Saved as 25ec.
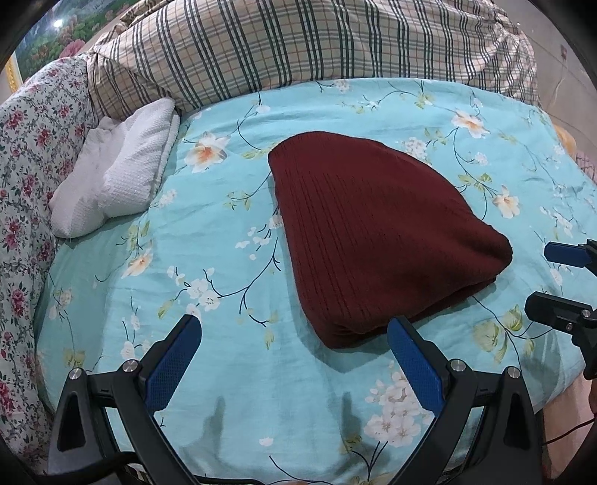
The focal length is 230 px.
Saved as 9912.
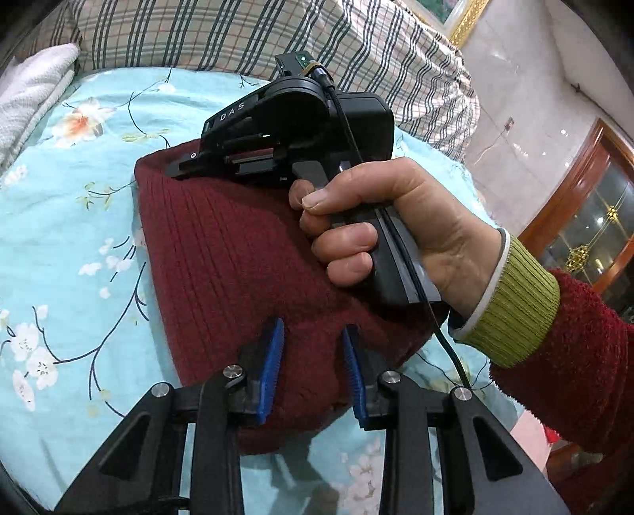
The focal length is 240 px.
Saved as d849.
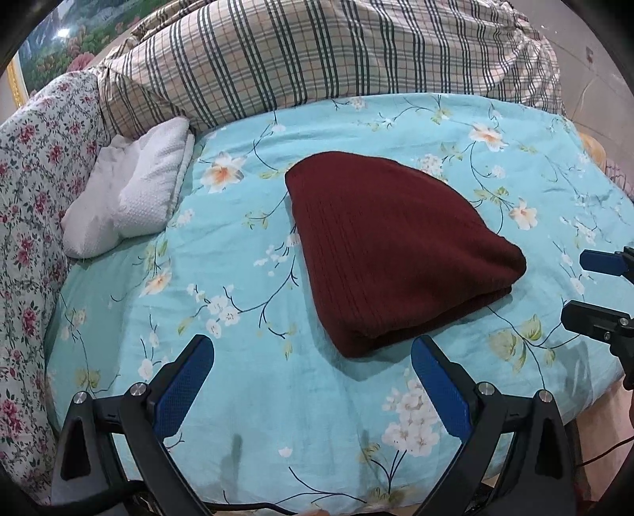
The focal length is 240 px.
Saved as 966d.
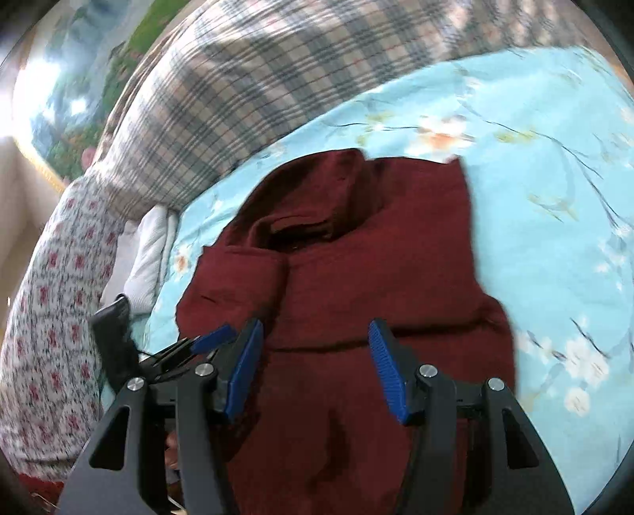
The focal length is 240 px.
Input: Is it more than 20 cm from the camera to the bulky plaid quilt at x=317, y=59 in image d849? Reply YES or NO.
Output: YES
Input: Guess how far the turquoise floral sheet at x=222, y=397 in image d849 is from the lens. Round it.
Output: Approx. 21 cm
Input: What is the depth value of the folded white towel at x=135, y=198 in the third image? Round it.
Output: Approx. 34 cm
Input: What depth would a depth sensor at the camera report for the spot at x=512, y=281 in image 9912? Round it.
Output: Approx. 10 cm
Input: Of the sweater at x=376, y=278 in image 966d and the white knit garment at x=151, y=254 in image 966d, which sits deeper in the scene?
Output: The white knit garment
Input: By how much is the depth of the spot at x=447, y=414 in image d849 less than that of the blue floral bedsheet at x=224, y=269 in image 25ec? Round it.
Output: 19 cm
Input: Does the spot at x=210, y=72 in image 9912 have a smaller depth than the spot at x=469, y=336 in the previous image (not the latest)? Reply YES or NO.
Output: NO
